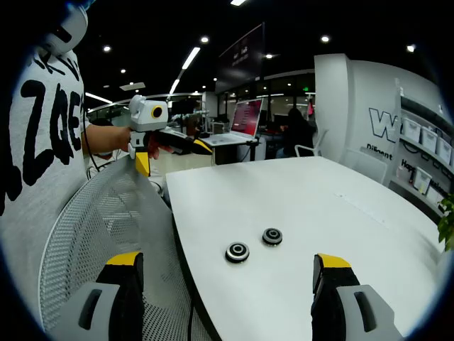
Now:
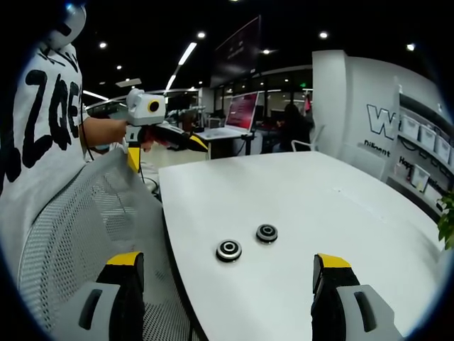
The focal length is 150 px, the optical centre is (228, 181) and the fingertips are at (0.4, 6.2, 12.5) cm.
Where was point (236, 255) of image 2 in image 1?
[244, 257]
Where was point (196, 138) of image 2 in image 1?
[200, 142]
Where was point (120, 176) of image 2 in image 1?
[125, 182]
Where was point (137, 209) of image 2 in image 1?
[144, 214]
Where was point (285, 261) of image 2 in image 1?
[290, 262]
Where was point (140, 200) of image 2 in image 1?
[147, 205]
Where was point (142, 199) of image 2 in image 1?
[150, 205]
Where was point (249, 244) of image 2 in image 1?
[256, 247]
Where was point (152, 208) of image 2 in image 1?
[160, 213]
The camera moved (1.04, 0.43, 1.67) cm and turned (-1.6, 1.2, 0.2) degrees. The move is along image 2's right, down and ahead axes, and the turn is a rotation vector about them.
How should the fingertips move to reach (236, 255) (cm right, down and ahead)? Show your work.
In image 1: (244, 257)
Lens distortion: small
Without the rotation = (244, 257) rotated by (1.6, -1.2, -0.2) degrees = (241, 252)
Shift in x = 241 − 236 = 5 px, too small to triangulate
Depth ≈ 22.4 cm
Right of the camera ≈ 1.3 cm
Down from the camera ≈ 12.0 cm
From the fingertips = (right, down, depth) − fingertips = (1.3, 12.0, 22.4) − (0.4, 6.2, 12.5) = (0.9, 5.8, 9.9) cm
Between the fingers? no
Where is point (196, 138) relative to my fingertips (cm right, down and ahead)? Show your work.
In image 1: (200, 142)
Lens distortion: small
Without the rotation = (200, 142) rotated by (1.6, -1.2, -0.2) degrees = (196, 137)
Shift in y = 137 − 138 = -1 px, too small to triangulate
Depth ≈ 30.7 cm
Right of the camera ≈ -6.9 cm
Down from the camera ≈ -9.4 cm
From the fingertips = (right, down, depth) − fingertips = (-6.9, -9.4, 30.7) − (0.4, 6.2, 12.5) = (-7.3, -15.6, 18.2) cm
Between the fingers? no
